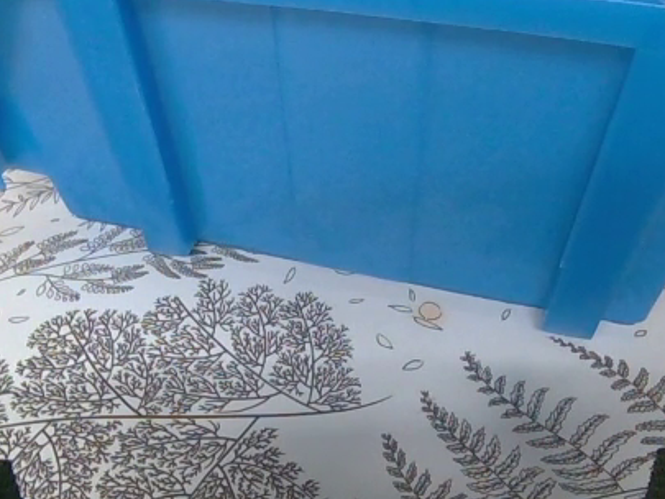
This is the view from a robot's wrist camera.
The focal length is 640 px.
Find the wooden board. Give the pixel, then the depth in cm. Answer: I can't answer that: there isn't a wooden board in the photo.
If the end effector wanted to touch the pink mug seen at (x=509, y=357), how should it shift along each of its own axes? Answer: I don't see any pink mug in this image.
